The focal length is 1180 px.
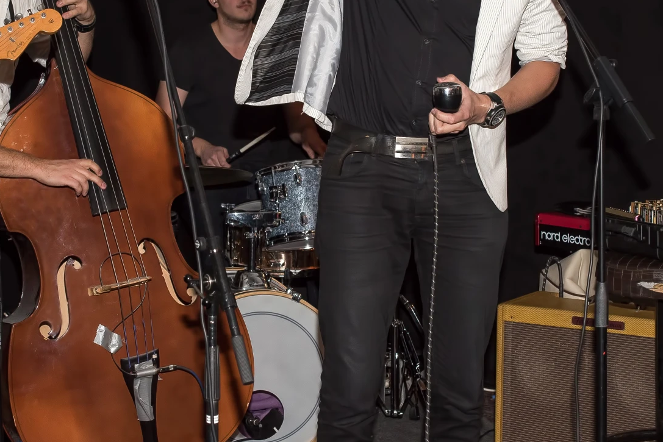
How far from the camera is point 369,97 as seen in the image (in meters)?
3.02

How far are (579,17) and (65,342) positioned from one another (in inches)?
129

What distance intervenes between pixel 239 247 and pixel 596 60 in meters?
2.42

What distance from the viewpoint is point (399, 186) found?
117 inches

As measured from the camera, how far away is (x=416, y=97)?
299cm

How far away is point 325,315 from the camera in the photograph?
10.0ft

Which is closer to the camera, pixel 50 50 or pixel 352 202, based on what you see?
pixel 352 202

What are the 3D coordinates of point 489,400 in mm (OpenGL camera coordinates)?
(728, -832, -5671)

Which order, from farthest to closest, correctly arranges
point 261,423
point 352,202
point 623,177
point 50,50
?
point 623,177, point 261,423, point 50,50, point 352,202

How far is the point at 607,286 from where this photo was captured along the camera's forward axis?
3551 millimetres

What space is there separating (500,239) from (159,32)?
3.93 feet

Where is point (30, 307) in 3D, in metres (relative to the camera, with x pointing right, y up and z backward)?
(-0.88, -0.26, -3.43)

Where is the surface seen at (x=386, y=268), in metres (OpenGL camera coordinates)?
(0.14, -0.12, -3.03)

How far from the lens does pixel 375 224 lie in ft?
9.80

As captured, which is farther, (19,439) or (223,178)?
(223,178)

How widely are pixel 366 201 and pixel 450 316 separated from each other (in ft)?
1.23

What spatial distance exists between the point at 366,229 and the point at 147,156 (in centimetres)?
99

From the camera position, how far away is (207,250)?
2330 millimetres

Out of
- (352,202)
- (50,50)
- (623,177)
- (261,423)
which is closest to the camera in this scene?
(352,202)

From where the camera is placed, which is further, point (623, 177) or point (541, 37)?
point (623, 177)

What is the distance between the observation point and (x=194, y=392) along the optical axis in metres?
3.70

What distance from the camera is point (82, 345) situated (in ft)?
11.4

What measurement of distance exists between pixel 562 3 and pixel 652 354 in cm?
164
